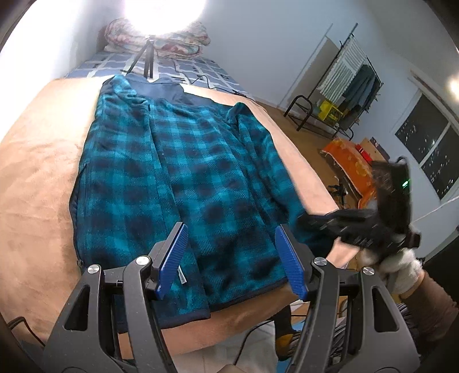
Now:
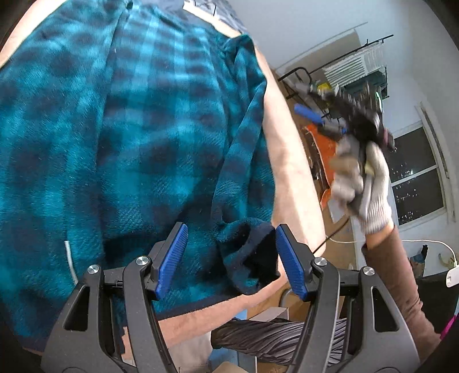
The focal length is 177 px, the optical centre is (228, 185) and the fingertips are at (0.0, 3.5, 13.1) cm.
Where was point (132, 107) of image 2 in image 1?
[187, 188]
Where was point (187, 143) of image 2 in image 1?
[227, 201]
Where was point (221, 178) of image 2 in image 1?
[253, 216]
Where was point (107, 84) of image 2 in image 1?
[168, 177]
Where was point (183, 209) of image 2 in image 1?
[233, 238]
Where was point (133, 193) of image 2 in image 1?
[204, 235]
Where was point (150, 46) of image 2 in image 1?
[179, 140]
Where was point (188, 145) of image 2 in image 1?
[228, 203]
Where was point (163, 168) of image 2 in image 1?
[217, 219]
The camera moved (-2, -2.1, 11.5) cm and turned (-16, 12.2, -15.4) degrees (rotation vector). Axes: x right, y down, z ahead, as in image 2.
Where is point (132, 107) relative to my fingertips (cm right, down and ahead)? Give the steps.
In image 1: (187, 188)
Lens distortion: too large to triangulate
Estimated depth: about 14.4 cm
Right of the camera: about -9.5 cm
Down from the camera: about -7.6 cm
From the fingertips = (right, down, depth) - fingertips = (-9.5, -7.6, 14.4) - (0.0, 3.5, 13.1) = (-9.5, -11.1, 1.3) cm
Would the fingertips close on that exact spot? no
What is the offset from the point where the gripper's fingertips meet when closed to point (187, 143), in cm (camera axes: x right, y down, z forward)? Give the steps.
In image 1: (227, 201)
Lens distortion: small
With the camera's turn undone = (227, 201) rotated by (16, -12.2, 15.4) degrees = (191, 145)
Shift in x = 191 - 187 = 4 px, too small to triangulate
Estimated depth: about 16.4 cm
Right of the camera: about -3.9 cm
Down from the camera: about -4.1 cm
From the fingertips = (right, down, depth) - fingertips = (-3.9, -4.1, 16.4) - (0.0, 3.5, 13.1) = (-3.9, -7.6, 3.3) cm
Would the fingertips close on that exact spot? no
